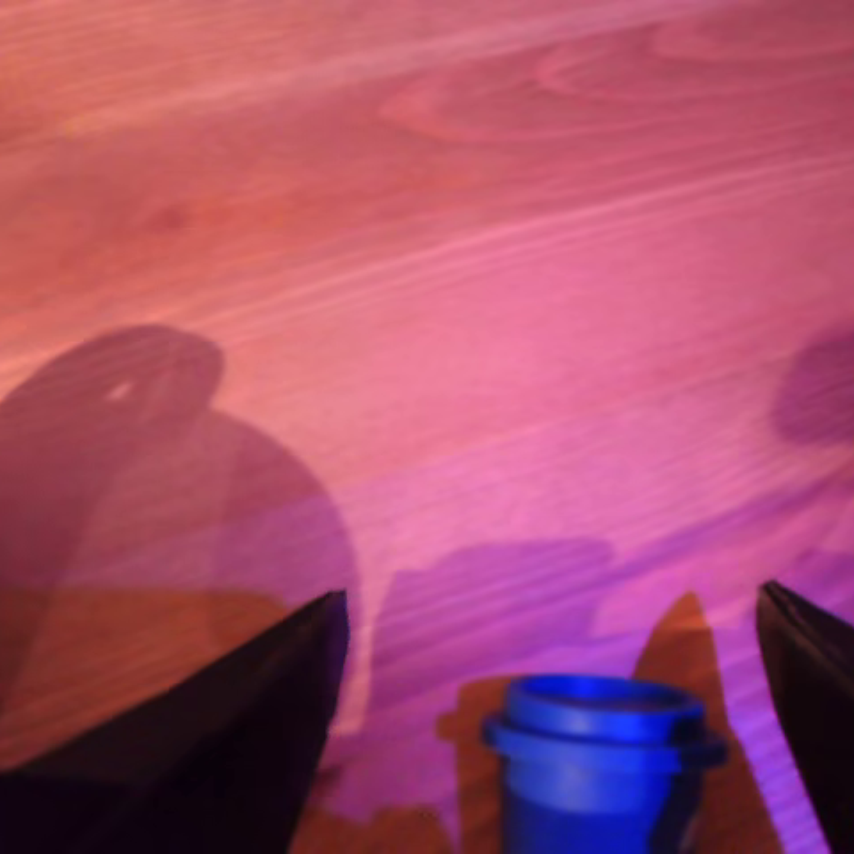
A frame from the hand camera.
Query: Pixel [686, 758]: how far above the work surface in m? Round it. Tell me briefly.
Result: It's 0.03 metres up.
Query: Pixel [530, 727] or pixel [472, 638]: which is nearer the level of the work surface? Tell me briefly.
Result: It's pixel [472, 638].
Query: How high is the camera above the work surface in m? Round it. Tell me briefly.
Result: It's 0.15 metres up.
